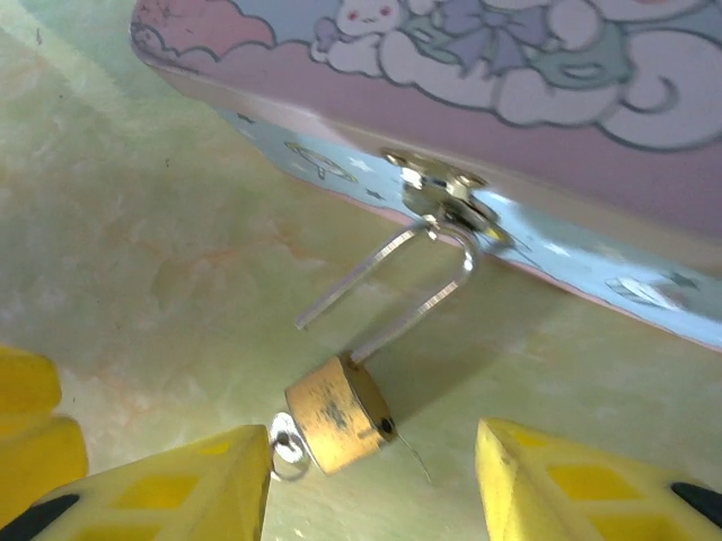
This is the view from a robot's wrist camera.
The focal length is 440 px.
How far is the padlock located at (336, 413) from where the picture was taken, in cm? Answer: 13.0cm
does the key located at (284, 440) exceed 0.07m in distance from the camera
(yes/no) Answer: yes
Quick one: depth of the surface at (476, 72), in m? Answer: 0.077m
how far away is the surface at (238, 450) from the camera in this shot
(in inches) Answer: 3.0in
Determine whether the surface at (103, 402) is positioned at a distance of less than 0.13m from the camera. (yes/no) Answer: no
